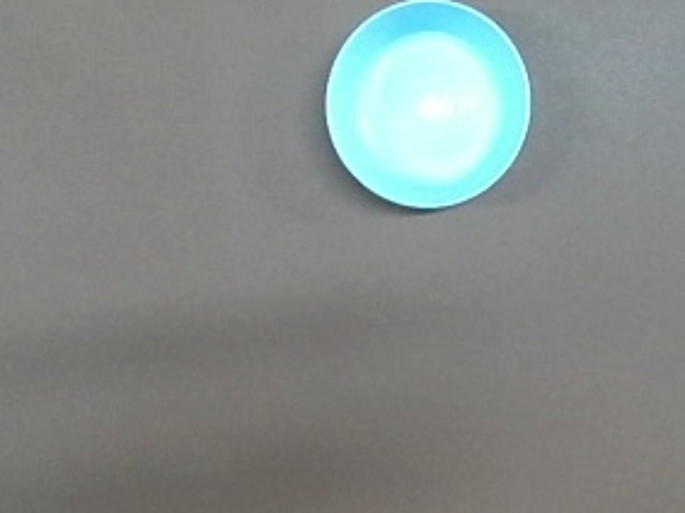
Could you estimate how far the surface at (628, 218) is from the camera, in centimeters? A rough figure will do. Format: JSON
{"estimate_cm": 59}
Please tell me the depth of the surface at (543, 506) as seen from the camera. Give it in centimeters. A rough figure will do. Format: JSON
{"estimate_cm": 61}
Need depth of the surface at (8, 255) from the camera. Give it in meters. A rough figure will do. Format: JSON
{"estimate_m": 0.63}
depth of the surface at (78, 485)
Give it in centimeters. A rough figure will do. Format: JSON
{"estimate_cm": 64}
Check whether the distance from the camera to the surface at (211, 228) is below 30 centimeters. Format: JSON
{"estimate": false}
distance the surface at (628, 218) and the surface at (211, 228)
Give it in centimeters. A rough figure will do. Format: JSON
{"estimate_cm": 27}
